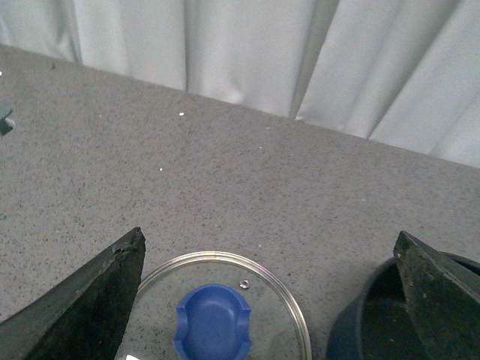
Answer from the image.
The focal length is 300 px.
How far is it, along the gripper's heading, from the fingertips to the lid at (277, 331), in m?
0.084 metres

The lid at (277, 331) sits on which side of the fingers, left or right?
right

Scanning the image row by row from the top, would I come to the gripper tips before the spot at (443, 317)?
yes

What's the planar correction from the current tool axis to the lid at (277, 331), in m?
right 0.024 metres, down 0.177 metres

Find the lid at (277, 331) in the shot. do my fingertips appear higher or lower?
higher

